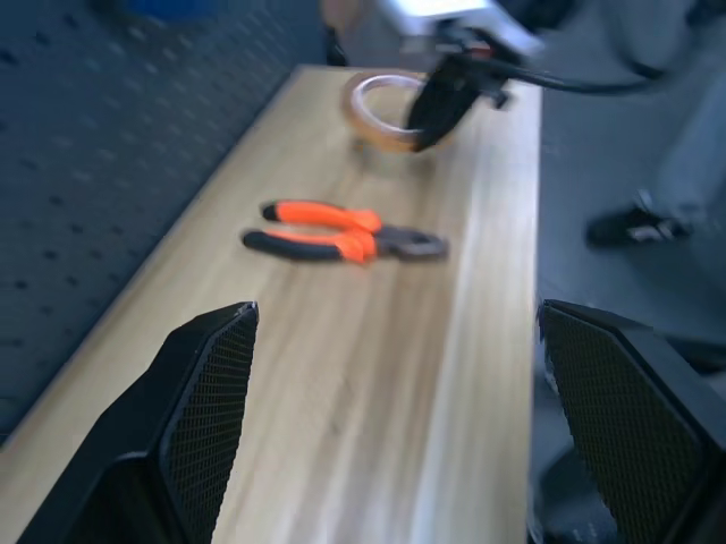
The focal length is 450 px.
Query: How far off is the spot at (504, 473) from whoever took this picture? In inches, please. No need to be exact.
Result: 9 in
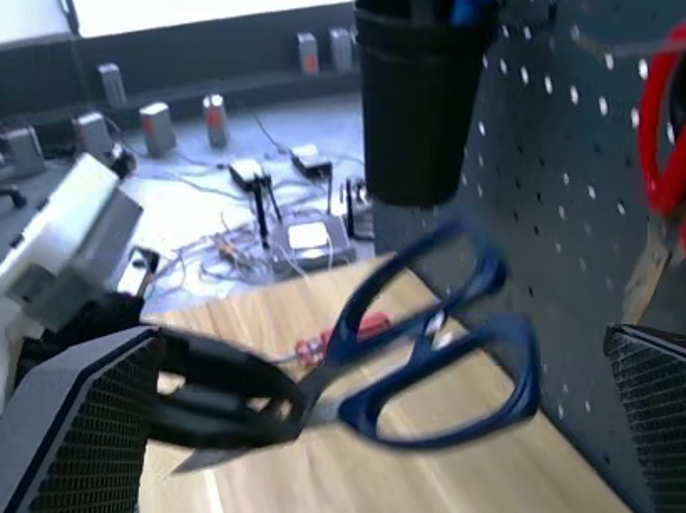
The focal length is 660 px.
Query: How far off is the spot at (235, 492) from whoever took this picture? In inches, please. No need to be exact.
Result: 17 in
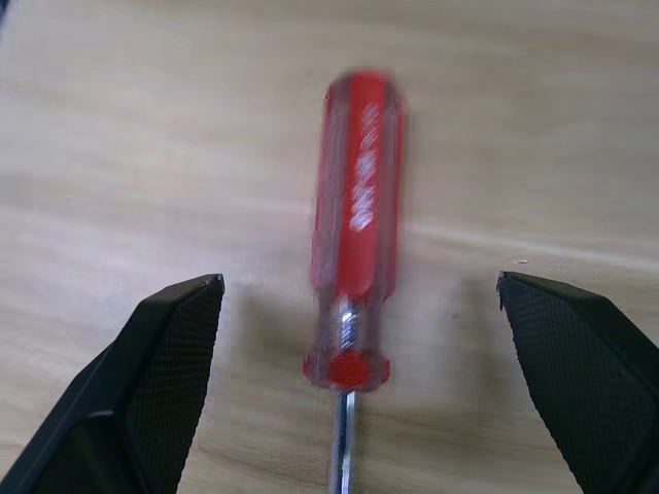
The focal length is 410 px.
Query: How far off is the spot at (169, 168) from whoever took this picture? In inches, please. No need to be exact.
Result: 5 in
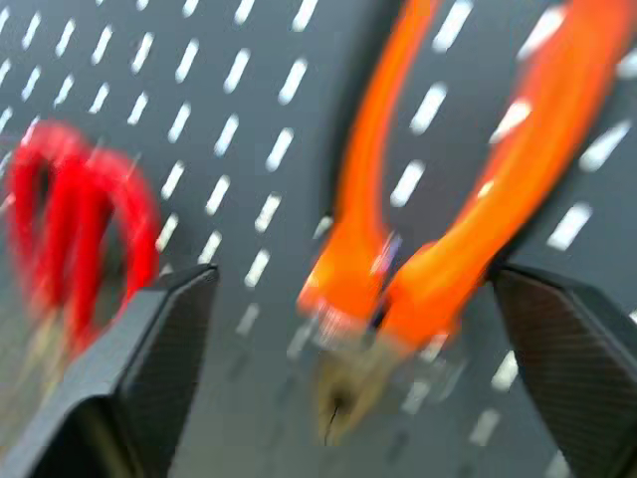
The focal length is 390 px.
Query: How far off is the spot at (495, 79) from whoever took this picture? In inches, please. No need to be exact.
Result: 4 in
